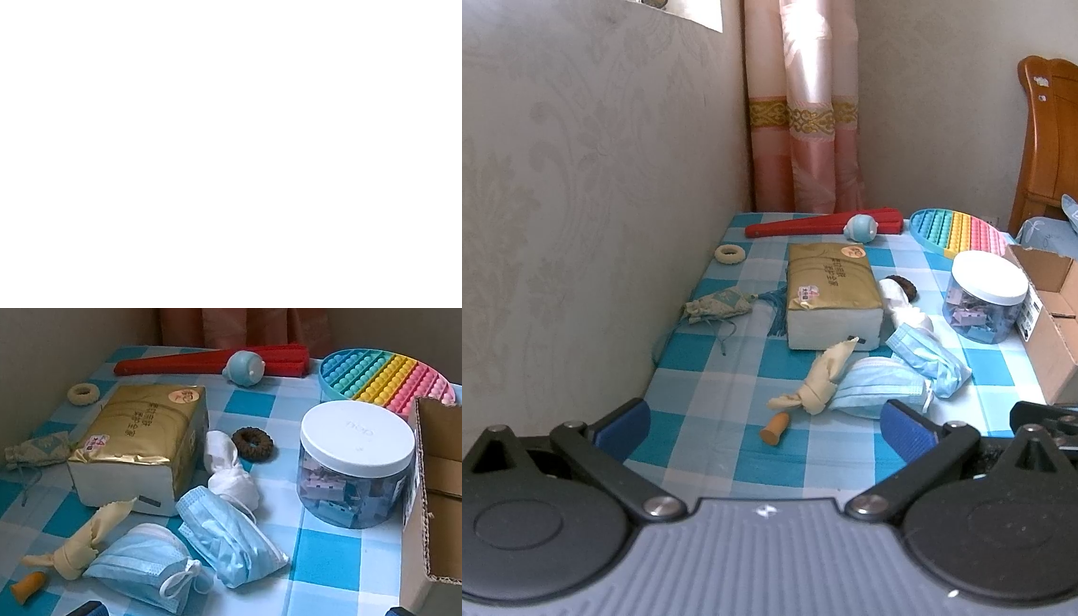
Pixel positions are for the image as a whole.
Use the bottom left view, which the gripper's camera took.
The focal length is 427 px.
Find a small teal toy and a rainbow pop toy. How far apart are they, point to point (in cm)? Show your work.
Small teal toy: at (243, 367), depth ≈ 50.3 cm
Rainbow pop toy: at (386, 380), depth ≈ 53.4 cm
Offset across the image ≈ 19.0 cm
Depth offset = 53.4 - 50.3 = 3.1 cm
Distance = sqrt(offset across the image^2 + depth offset^2) = sqrt(19.0^2 + 3.1^2) = 19.3 cm
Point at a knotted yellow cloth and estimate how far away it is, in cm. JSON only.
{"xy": [80, 546], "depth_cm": 30.1}
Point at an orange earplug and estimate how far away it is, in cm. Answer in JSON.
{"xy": [29, 587], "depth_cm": 28.8}
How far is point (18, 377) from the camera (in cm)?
41.0
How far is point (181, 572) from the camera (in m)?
0.271
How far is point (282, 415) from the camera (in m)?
0.481
